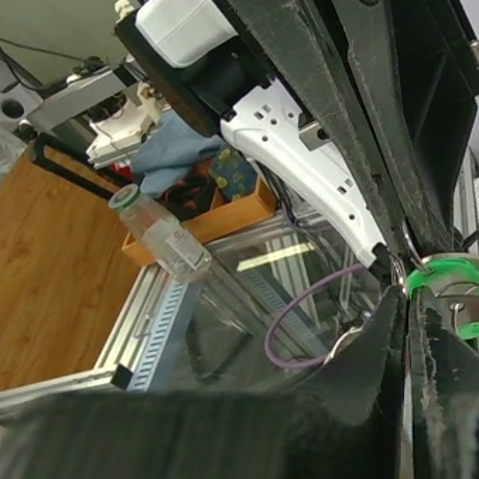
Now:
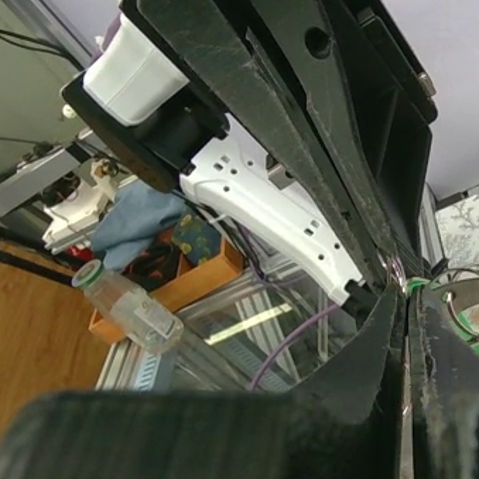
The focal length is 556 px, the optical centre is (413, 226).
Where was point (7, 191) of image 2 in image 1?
[54, 106]
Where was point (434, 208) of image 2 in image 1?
[474, 175]
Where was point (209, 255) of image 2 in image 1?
[244, 192]
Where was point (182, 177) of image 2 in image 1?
[223, 122]
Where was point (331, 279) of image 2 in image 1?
[359, 239]
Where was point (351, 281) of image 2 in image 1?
[379, 244]
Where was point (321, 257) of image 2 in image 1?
[351, 217]
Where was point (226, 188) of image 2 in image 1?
[265, 138]
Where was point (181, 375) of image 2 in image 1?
[205, 305]
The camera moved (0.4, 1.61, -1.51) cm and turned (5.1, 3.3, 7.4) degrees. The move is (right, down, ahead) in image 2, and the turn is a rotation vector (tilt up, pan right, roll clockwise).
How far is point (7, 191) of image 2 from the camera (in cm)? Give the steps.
Same point in image 1: (54, 106)
Lens distortion: too large to triangulate
Depth ≈ 72.4 cm
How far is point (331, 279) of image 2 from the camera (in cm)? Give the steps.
Same point in image 1: (359, 239)
Lens distortion: small
Without the rotation = (359, 239) rotated by (-5.1, -3.3, -7.4) degrees = (331, 298)
Shift in y = 298 − 279 = 19 px
Pixels from centre = 298 − 226 = 72 px
Depth = (focal length × move down − pixels from centre × move ahead) ÷ shift = (556 × 1.61 − 72 × (-1.51)) ÷ 19 = (895.16 − (-108.72)) ÷ 19 = 1003.88 ÷ 19 = 52.8 cm
